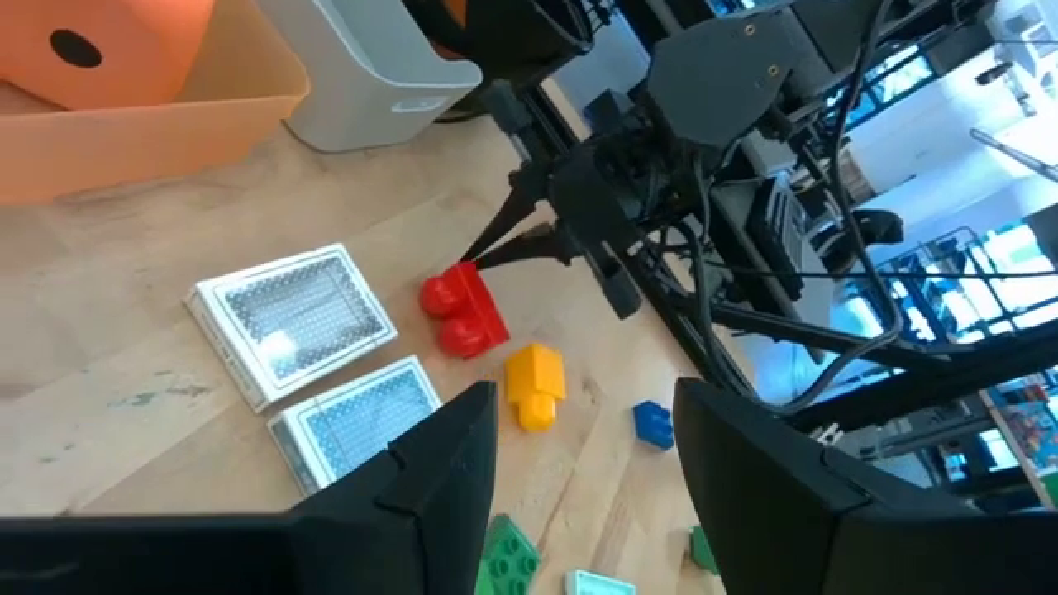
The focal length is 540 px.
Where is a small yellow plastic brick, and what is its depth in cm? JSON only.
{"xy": [534, 366], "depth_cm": 38.5}
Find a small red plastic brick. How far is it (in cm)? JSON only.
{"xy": [457, 303], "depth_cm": 35.9}
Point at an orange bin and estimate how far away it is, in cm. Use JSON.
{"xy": [86, 149], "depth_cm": 21.5}
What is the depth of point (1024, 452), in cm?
356.9
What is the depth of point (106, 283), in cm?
23.6
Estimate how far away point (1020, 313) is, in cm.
429.1
